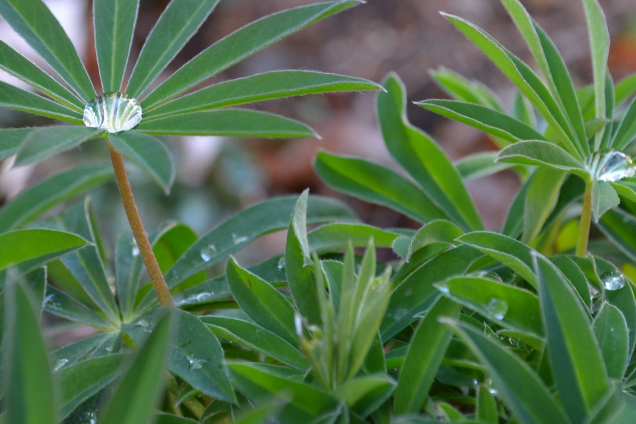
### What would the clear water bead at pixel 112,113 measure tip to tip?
1.0 cm

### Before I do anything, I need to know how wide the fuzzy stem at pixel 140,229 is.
0.2 cm

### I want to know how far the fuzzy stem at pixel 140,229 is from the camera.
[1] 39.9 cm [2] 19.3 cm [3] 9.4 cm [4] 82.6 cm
[2] 19.3 cm

